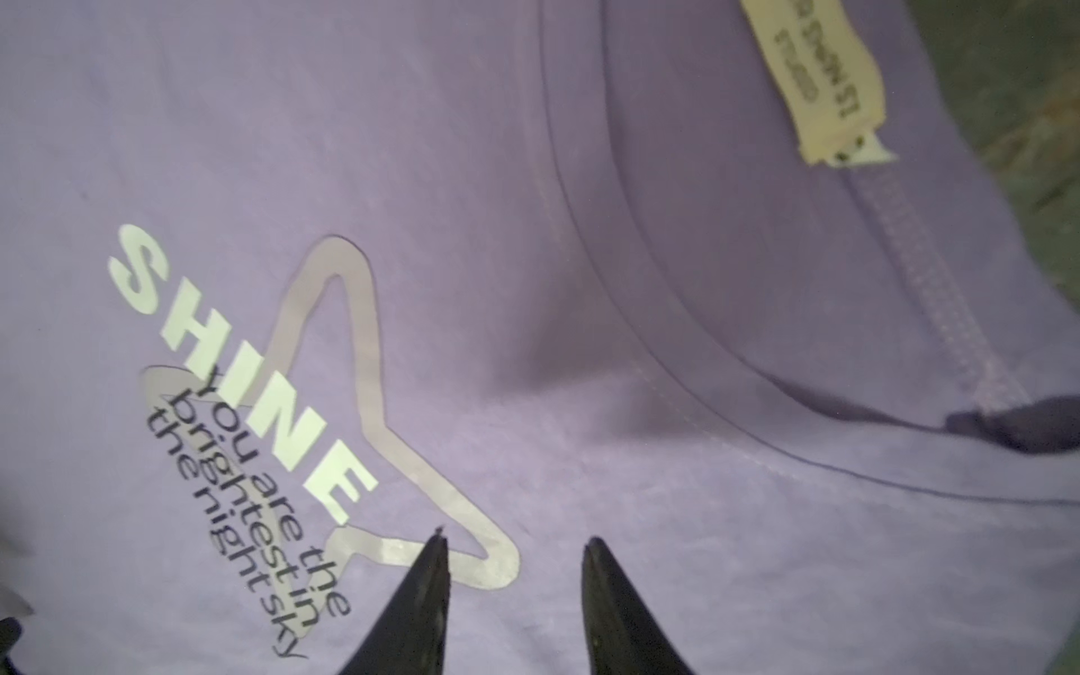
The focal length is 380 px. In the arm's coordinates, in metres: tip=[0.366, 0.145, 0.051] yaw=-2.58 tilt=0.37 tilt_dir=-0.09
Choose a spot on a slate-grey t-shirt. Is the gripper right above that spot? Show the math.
Slate-grey t-shirt: pixel (422, 265)
Spot straight below the gripper: (544, 471)
Gap right in the picture ≈ -0.042 m
Gap up in the picture ≈ 0.063 m
Picture right, in the arm's axes = (cos(yaw), sin(yaw)) = (cos(-2.58), sin(-2.58)) = (-0.846, -0.533)
Picture up, in the arm's axes = (-sin(yaw), cos(yaw)) = (0.533, -0.846)
Move = gap right * picture right + gap up * picture up = -0.042 * (-0.846, -0.533) + 0.063 * (0.533, -0.846) = (0.069, -0.031) m
Goal = tip + move = (0.366, 0.145) + (0.069, -0.031) = (0.435, 0.114) m
Distance to move = sqrt(0.069^2 + (-0.031)^2) = 0.076 m
Lined up (within 0.02 m)? 0.076 >= 0.02, so no
